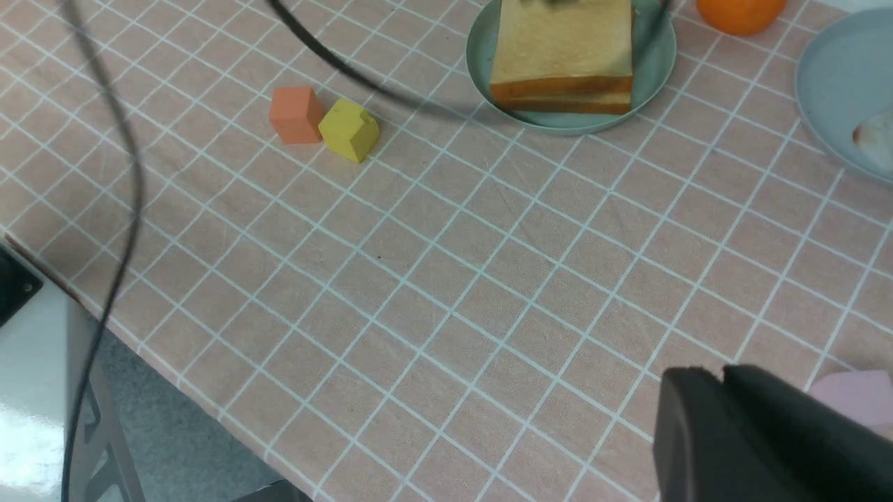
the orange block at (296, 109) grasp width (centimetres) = 4.7
